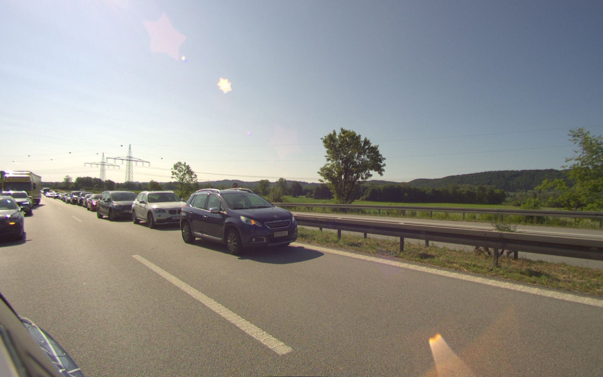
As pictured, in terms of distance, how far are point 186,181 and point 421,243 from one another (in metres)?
67.3

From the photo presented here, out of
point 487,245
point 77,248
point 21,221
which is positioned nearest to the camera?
point 487,245

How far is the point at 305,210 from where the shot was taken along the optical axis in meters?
29.1

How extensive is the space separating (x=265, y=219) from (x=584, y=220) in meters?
19.0

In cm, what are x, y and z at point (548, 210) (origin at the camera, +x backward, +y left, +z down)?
(-1549, -1242, 109)

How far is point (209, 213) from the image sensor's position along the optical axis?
8.13m

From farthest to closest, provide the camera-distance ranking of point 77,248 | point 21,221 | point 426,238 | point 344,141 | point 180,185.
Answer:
point 180,185 → point 344,141 → point 21,221 → point 77,248 → point 426,238

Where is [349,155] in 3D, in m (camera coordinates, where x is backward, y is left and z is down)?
(-31.32, -5.28, -3.14)

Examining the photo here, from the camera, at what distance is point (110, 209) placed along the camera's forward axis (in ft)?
57.0

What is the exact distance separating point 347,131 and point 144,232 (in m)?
24.9

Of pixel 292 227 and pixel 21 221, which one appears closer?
pixel 292 227

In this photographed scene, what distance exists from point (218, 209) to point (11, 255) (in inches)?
203

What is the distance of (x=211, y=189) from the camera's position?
349 inches

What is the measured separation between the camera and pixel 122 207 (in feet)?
55.4

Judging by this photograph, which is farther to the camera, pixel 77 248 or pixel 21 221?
pixel 21 221

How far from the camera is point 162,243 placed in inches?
366

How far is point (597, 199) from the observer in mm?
18975

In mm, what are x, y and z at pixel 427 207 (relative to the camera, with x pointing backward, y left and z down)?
(-20253, -8474, 1251)

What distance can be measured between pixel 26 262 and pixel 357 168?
83.0 ft

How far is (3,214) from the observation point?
9.75m

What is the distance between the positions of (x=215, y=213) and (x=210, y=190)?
4.69 feet

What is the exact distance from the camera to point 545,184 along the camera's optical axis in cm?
1936

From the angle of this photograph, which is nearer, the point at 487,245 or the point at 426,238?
the point at 487,245
